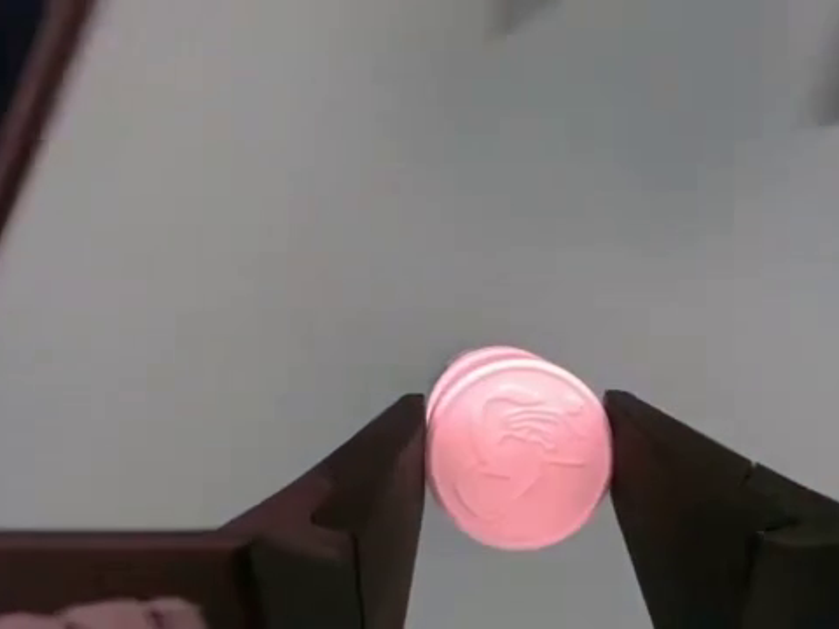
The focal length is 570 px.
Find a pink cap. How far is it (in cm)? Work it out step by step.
Pixel: (518, 444)
Endpoints: (520, 350), (520, 551)
Span in the image = 551 - 350 = 201 px
Actual span ~ 3.5 cm
Depth = focal length * actual span / span in the image = 570 * 3.5 / 201 = 9.9 cm
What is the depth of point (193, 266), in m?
0.18
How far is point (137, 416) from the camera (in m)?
0.17
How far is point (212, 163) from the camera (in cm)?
18.0
